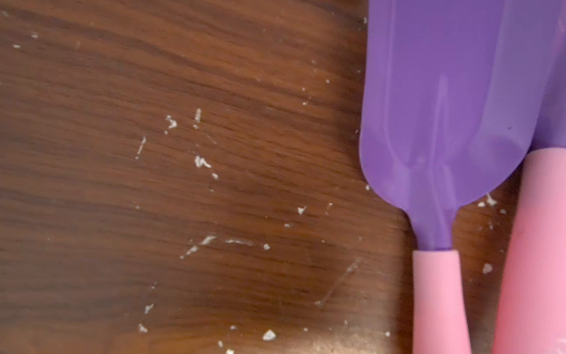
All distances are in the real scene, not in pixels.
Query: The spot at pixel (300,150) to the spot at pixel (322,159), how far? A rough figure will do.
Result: 10 mm
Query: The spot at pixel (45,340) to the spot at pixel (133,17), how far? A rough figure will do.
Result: 129 mm
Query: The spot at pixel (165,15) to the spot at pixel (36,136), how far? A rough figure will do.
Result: 68 mm
